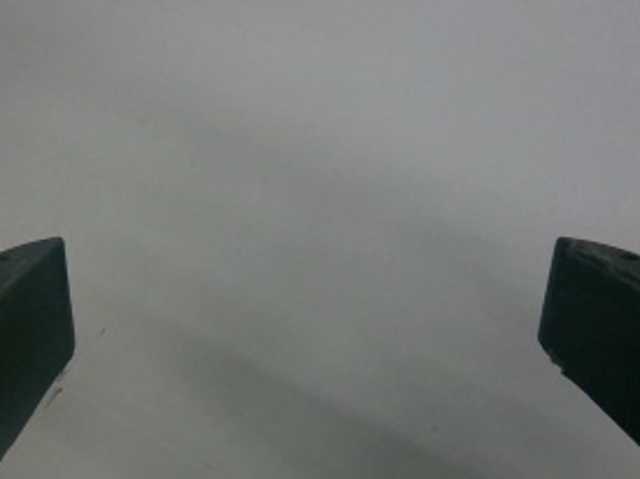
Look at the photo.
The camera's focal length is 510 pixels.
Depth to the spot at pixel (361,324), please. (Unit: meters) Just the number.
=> 0.13
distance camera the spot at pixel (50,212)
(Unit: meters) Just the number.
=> 0.14
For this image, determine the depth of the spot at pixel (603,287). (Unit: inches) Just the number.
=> 3
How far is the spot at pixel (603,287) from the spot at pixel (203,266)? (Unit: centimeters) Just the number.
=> 9
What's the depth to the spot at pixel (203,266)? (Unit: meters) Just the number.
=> 0.14
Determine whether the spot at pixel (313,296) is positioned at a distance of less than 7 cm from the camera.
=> No.
